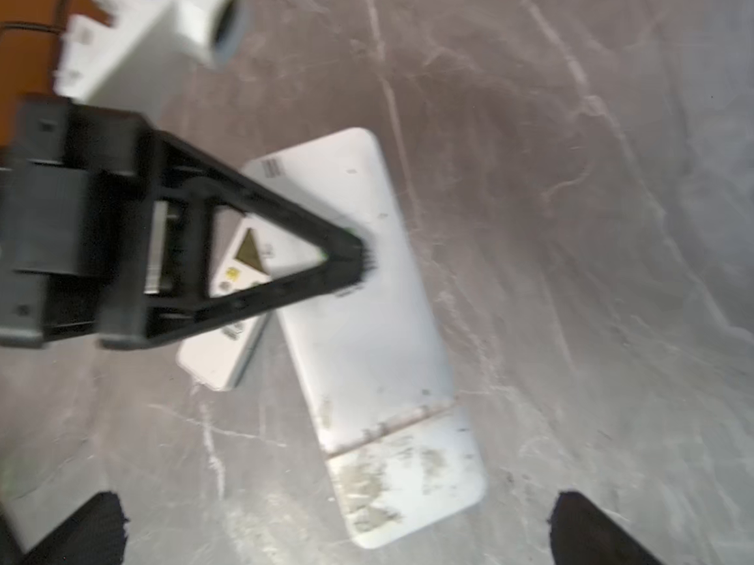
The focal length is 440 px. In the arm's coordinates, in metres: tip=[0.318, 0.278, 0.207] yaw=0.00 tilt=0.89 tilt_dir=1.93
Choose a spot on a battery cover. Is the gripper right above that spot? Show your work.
Battery cover: at (401, 481)
Where the gripper would land: (412, 481)
Offset right in the image ≈ -0.004 m
Offset up in the image ≈ 0.000 m
Image right, in the arm's axes = (cos(yaw), sin(yaw)) = (cos(0.00), sin(0.00)) = (1.000, 0.000)
Image up, in the arm's axes = (-sin(yaw), cos(yaw)) = (0.000, 1.000)
Move = offset right × image right + offset up × image up = -0.004 × (1.000, 0.000) + 0.000 × (0.000, 1.000) = (-0.004, 0.000) m
Target = tip + move = (0.318, 0.278) + (-0.004, 0.000) = (0.314, 0.278) m
Distance to move = √((-0.004)² + 0.000²) = 0.004 m
Lined up (within 0.02 m)? 0.004 < 0.02, so yes
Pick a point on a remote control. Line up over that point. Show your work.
Remote control: at (368, 318)
Where the gripper would land: (412, 481)
Offset right in the image ≈ -0.009 m
Offset up in the image ≈ 0.053 m
Image right, in the arm's axes = (cos(yaw), sin(yaw)) = (cos(0.00), sin(0.00)) = (1.000, 0.000)
Image up, in the arm's axes = (-sin(yaw), cos(yaw)) = (0.000, 1.000)
Move = offset right × image right + offset up × image up = -0.009 × (1.000, 0.000) + 0.053 × (0.000, 1.000) = (-0.009, 0.053) m
Target = tip + move = (0.318, 0.278) + (-0.009, 0.053) = (0.309, 0.331) m
Distance to move = √((-0.009)² + 0.053²) = 0.054 m
Lined up already (within 0.02 m)? 0.054 ≥ 0.02, so no
